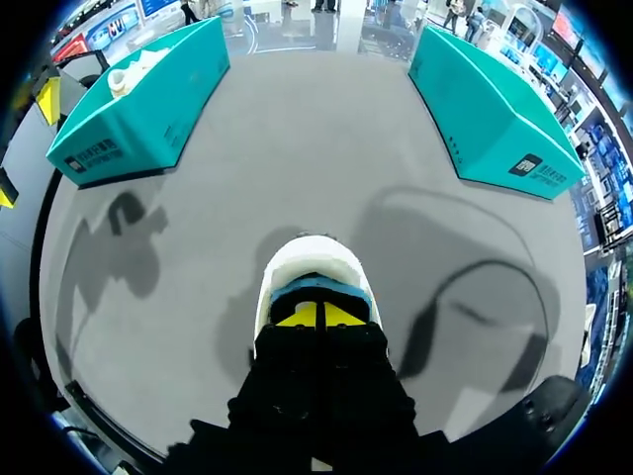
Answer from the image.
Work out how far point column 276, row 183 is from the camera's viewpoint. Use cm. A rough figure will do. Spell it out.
Twenty-three centimetres
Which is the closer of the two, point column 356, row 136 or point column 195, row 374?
Point column 195, row 374
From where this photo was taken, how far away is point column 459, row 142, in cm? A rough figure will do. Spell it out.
Twenty-four centimetres
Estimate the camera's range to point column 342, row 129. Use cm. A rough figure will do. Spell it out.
Twenty-seven centimetres
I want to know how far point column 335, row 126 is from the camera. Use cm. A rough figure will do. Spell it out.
Twenty-seven centimetres
